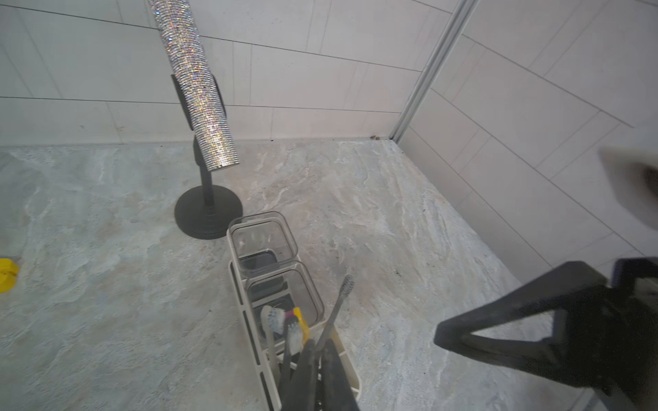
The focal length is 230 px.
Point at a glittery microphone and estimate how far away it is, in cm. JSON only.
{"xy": [179, 33], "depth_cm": 23.1}
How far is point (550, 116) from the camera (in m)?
0.479
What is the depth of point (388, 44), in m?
0.560
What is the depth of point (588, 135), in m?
0.439
